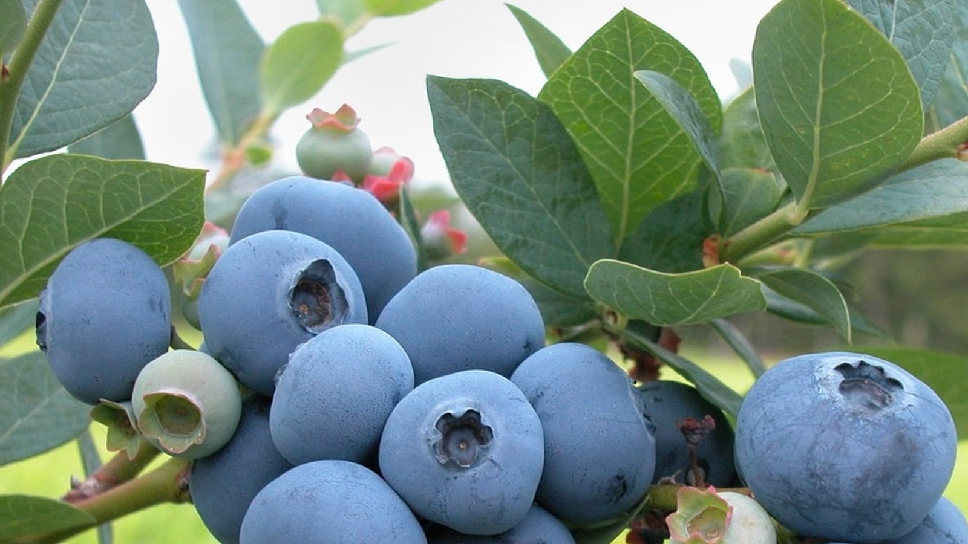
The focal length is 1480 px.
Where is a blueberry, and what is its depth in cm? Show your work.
Location: (844, 447)
Edges: (738, 422), (953, 468)
Span in pixels = sqrt((953 - 738)**2 + (468 - 422)**2) = 220 px
Physical span ~ 1.8 cm
Distance from the camera = focal length * physical span / span in pixels = 1480 * 1.8 / 220 = 12.1 cm
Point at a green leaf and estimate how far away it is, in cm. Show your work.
Location: (631, 116)
Edges: (616, 16), (633, 230)
Span in pixels = sqrt((633 - 616)**2 + (230 - 16)**2) = 215 px
Physical span ~ 2.2 cm
Distance from the camera = focal length * physical span / span in pixels = 1480 * 2.2 / 215 = 15.1 cm
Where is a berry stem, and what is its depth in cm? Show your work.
Location: (130, 497)
Edges: (25, 542), (188, 468)
Span in pixels = sqrt((188 - 25)**2 + (542 - 468)**2) = 179 px
Physical span ~ 1.8 cm
Distance from the camera = focal length * physical span / span in pixels = 1480 * 1.8 / 179 = 14.9 cm
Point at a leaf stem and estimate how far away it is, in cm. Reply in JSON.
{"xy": [762, 233], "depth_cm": 15.0}
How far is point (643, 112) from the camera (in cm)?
15.2
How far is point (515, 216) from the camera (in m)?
0.148
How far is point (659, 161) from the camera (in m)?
0.155
